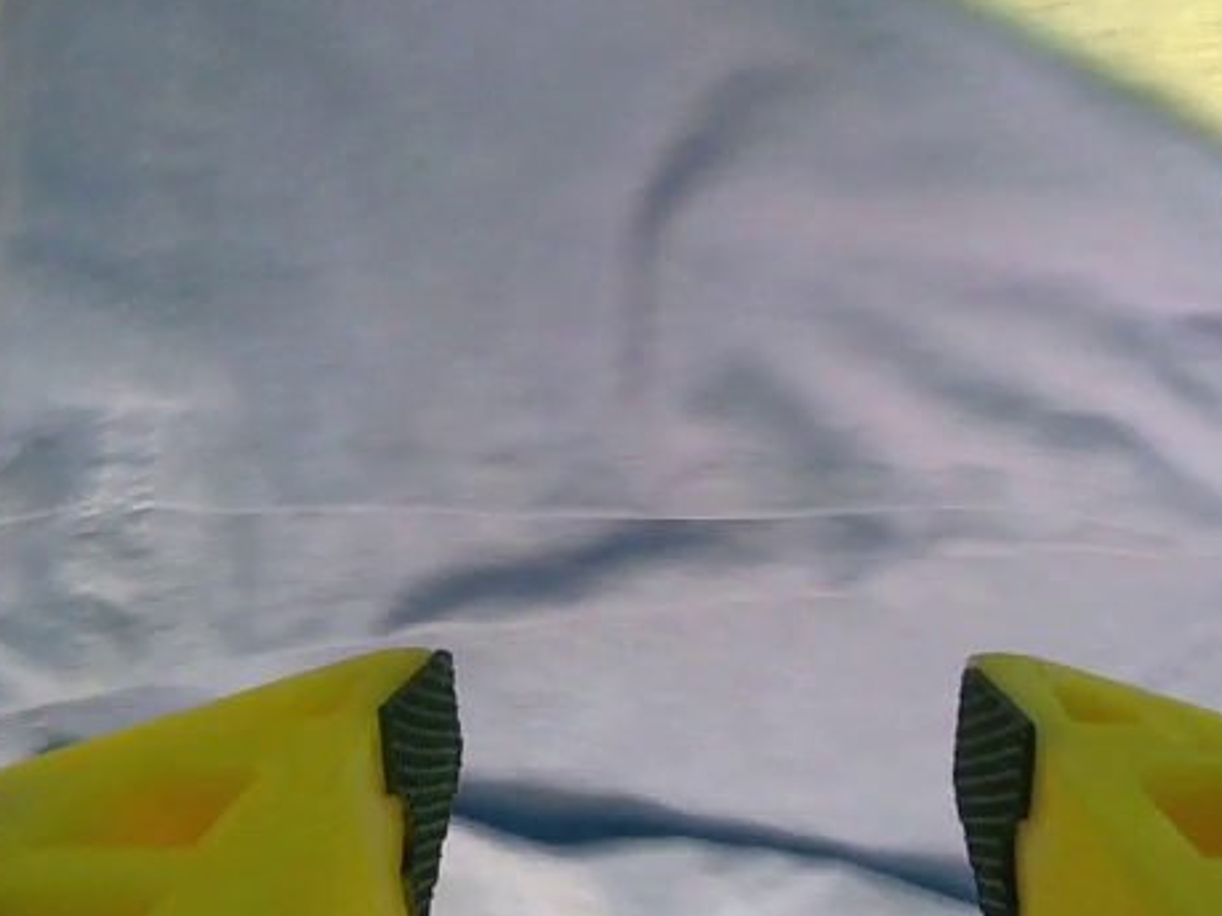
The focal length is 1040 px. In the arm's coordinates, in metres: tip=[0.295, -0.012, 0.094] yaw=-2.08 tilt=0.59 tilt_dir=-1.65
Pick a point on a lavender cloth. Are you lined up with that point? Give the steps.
Lavender cloth: pixel (637, 299)
Going straight down, the gripper lands at: (425, 430)
Offset right in the image ≈ 0.038 m
Offset up in the image ≈ 0.016 m
Image right, in the arm's axes = (cos(yaw), sin(yaw)) = (cos(-2.08), sin(-2.08)) = (-0.487, -0.873)
Image up, in the arm's axes = (-sin(yaw), cos(yaw)) = (0.873, -0.487)
Move = offset right × image right + offset up × image up = 0.038 × (-0.487, -0.873) + 0.016 × (0.873, -0.487) = (-0.005, -0.041) m
Goal = tip + move = (0.295, -0.012) + (-0.005, -0.041) = (0.290, -0.053) m
Length of the move = √((-0.005)² + (-0.041)²) = 0.041 m
Lined up (within 0.02 m)? 0.041 ≥ 0.02, so no
